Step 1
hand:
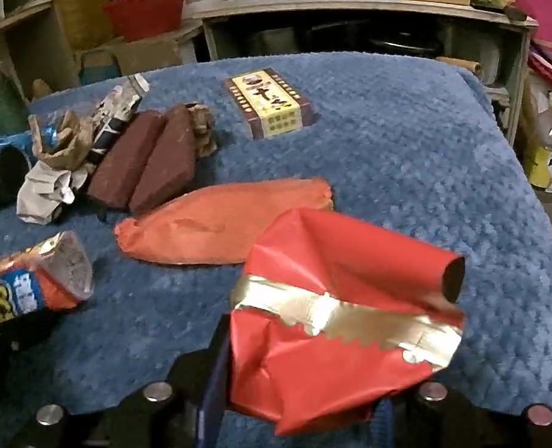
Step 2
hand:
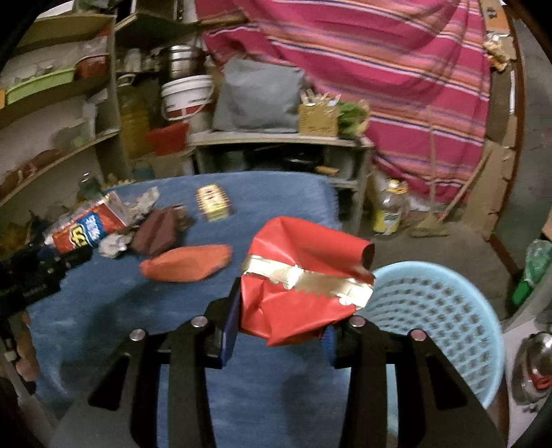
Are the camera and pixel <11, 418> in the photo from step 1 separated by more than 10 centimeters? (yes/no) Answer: yes
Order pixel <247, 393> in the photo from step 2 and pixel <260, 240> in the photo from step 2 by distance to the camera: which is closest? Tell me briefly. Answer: Pixel <260, 240> in the photo from step 2.
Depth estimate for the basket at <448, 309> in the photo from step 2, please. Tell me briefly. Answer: Close to 24.2 centimeters.
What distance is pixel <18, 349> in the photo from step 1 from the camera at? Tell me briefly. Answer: 17.5 centimeters from the camera.
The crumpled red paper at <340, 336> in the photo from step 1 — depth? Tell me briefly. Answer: Approximately 9.3 centimeters.
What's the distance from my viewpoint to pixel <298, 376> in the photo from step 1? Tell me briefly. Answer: About 9.0 centimeters.
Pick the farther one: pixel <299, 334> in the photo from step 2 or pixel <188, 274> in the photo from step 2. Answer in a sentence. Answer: The farther one is pixel <188, 274> in the photo from step 2.
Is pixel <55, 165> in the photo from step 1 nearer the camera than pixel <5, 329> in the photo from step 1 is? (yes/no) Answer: no
